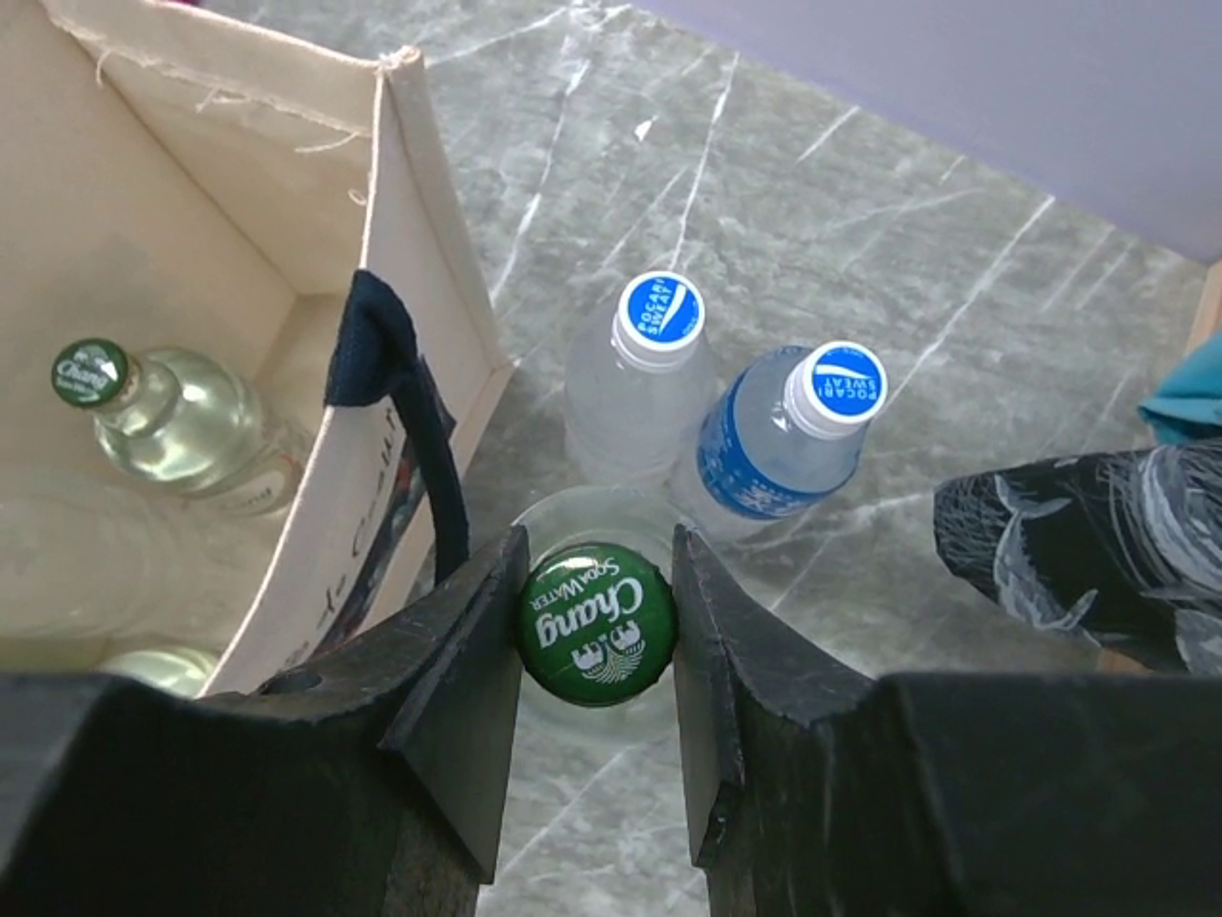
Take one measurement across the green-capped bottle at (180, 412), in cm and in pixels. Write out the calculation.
Real span ≈ 5.8 cm
Opposite edges: (150, 483), (204, 358)
Apparent span = sqrt((204 - 150)^2 + (483 - 358)^2) = 136 px
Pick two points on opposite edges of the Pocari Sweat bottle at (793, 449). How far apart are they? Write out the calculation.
Real span ≈ 5.7 cm
Opposite edges: (732, 387), (834, 490)
Apparent span = sqrt((834 - 732)^2 + (490 - 387)^2) = 145 px
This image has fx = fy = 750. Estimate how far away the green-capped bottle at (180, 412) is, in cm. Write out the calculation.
Distance from the camera = focal length * real span / apparent span = 750 * 5.8 / 136 = 32.0 cm
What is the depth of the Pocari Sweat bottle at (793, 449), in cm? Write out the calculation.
Distance from the camera = focal length * real span / apparent span = 750 * 5.7 / 145 = 29.5 cm
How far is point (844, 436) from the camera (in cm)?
26.8
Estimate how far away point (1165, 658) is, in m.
0.273
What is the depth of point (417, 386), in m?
0.213
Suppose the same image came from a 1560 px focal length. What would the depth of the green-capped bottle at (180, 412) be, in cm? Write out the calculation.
Distance from the camera = focal length * real span / apparent span = 1560 * 5.8 / 136 = 66.5 cm
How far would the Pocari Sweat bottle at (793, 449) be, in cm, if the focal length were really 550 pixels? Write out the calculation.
Distance from the camera = focal length * real span / apparent span = 550 * 5.7 / 145 = 21.6 cm
